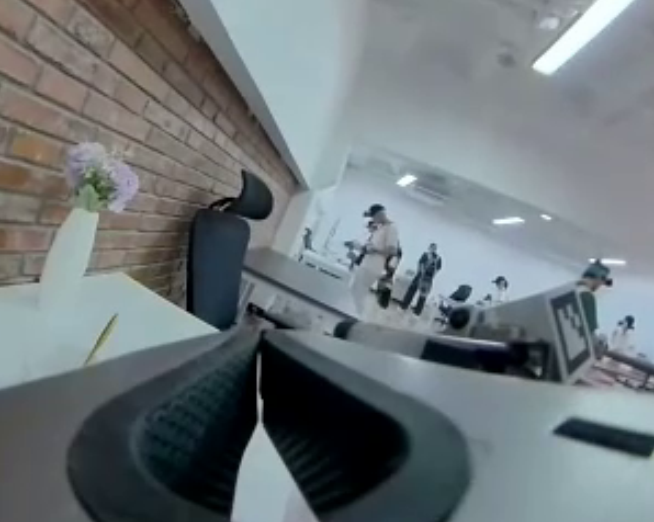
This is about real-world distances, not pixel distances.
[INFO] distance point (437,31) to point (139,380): 348.2 centimetres
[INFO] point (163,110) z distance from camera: 72.4 centimetres
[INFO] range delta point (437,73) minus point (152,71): 262.7 centimetres
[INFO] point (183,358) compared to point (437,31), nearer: Point (183,358)
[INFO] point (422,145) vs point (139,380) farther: Point (422,145)
